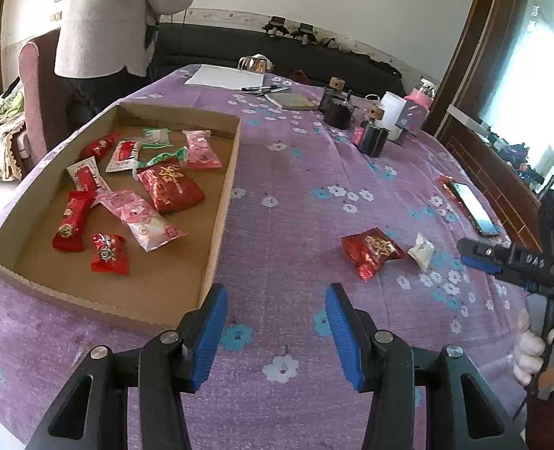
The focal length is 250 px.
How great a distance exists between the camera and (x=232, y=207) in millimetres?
261

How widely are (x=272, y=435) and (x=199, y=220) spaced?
0.196 meters

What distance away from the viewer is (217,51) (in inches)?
47.05

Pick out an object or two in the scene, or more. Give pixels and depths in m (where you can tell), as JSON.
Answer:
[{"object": "small white packet", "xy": [422, 251], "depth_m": 0.274}, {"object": "pink bottle", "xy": [421, 93], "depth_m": 0.544}, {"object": "person", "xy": [115, 20]}, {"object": "white jar", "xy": [395, 115], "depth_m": 0.501}, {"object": "phone", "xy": [474, 208], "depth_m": 0.425}, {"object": "shallow cardboard tray", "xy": [224, 202], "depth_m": 0.224}]

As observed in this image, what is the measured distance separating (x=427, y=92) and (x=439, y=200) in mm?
372

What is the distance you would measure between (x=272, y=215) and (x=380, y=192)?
0.198 metres

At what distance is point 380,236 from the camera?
270mm

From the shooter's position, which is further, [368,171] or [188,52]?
[188,52]

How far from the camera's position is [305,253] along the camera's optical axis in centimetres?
24.3

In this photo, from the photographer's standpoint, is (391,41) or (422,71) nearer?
(391,41)

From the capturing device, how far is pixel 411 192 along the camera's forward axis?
0.394 metres

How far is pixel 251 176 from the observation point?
306mm

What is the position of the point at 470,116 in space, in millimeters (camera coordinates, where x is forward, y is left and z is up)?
(1142, -1258, 706)

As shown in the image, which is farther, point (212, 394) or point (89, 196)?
point (89, 196)

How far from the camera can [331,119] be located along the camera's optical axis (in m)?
0.500

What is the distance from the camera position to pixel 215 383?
140 millimetres

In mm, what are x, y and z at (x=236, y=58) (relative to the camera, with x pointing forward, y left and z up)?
(1213, 240, 973)

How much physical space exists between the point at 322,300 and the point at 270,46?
1.551m
